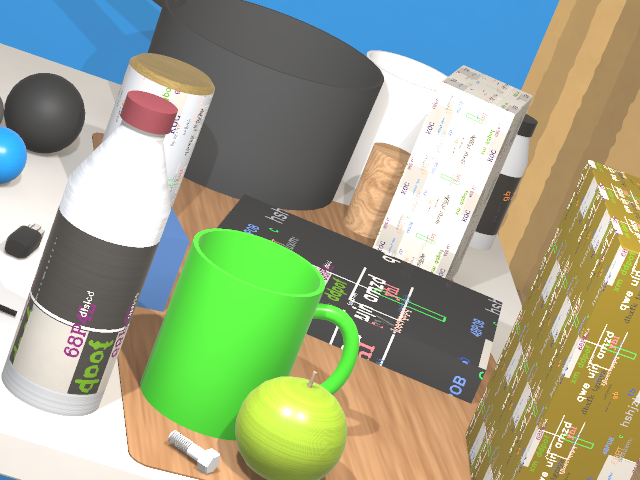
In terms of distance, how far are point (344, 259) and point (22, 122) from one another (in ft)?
0.89

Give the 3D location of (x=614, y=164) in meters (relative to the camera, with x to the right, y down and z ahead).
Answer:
(0.662, -0.170, 4.084)

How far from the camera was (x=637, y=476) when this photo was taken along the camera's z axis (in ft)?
11.53

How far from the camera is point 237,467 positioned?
3.532 ft

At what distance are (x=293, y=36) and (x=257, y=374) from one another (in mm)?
620

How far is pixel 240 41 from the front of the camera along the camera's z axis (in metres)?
1.65

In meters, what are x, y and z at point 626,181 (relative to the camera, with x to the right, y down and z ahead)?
(0.195, -0.037, 1.153)

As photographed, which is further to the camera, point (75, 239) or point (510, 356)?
point (510, 356)

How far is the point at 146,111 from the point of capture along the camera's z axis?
3.306 feet

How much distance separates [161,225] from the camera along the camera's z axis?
1034 millimetres

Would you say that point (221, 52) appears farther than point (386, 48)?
No

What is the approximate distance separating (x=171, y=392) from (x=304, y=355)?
183 mm

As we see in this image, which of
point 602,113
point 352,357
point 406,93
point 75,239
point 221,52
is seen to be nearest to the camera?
point 75,239

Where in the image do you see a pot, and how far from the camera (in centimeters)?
(267,108), 147.4 centimeters

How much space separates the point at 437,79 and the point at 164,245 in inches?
20.58

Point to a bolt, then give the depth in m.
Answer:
(196, 452), 1.057 m

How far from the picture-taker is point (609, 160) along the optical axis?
4.09 metres

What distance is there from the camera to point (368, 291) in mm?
1339

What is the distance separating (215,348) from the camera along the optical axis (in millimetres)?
1080
